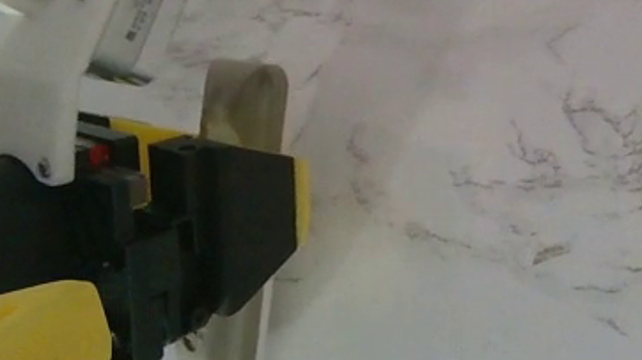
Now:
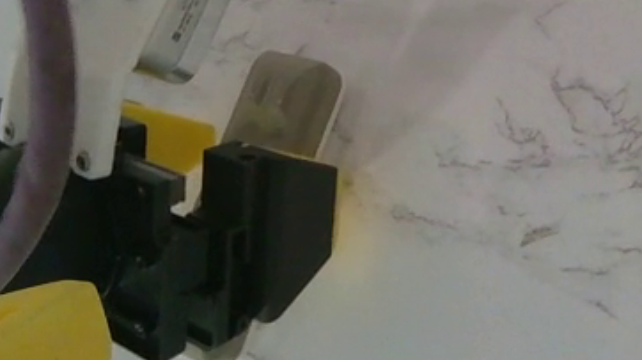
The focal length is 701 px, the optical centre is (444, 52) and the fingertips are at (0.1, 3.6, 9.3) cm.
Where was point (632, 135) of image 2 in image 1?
out of view
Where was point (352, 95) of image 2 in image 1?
[368, 115]
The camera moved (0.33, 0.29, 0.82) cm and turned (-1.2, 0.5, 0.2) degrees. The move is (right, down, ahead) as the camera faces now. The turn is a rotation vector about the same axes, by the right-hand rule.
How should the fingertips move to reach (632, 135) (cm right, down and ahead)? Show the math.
In image 1: out of view, so can't triangulate
Depth by eye ~ 25.4 cm
Right of the camera = (x - centre x) * depth / focal length = (632 - 444) * 25.4 / 701 = 6.8 cm
Down from the camera = (y - centre y) * depth / focal length = (135 - 52) * 25.4 / 701 = 3.0 cm
From the fingertips = (right, down, depth) - fingertips = (6.8, 3.0, 25.4) - (0.1, 3.6, 9.3) = (6.7, -0.6, 16.1) cm
If I closed now, would that point be between the fingertips? no
